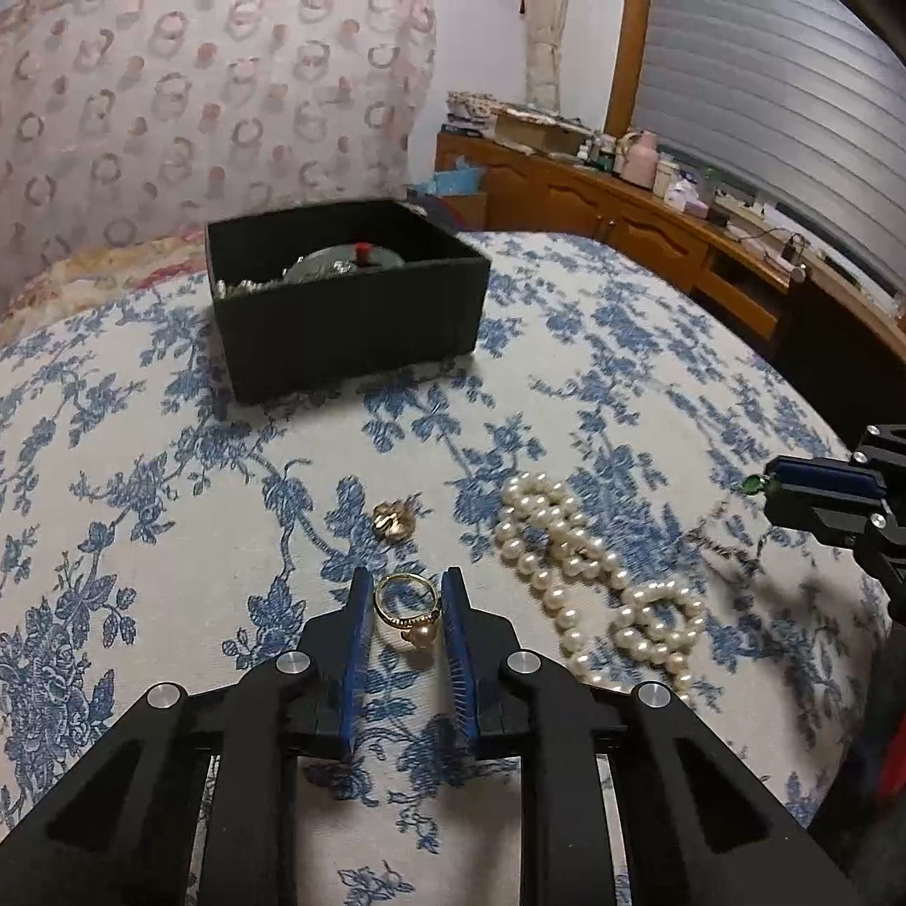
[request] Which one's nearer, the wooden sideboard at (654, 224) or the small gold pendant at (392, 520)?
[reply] The small gold pendant.
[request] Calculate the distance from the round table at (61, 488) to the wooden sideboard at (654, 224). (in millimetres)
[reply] 1525 mm.
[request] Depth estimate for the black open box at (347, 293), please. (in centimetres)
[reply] 16.6 cm.
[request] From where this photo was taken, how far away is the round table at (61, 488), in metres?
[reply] 0.148 m.
